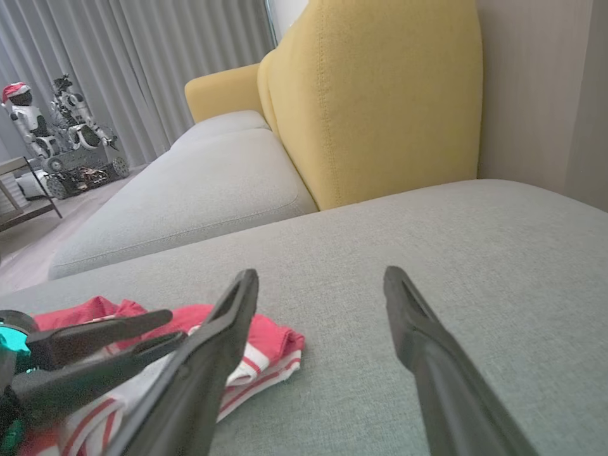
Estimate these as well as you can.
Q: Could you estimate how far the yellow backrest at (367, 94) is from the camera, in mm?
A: Somewhere near 504 mm.
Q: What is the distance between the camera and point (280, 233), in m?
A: Point (280, 233) sits about 0.406 m away.
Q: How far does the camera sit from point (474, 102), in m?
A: 0.537 m from the camera.
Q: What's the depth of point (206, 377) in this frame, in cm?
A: 6.9 cm from the camera.
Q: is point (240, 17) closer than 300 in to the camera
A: Yes.
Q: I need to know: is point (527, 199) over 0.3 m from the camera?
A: Yes.
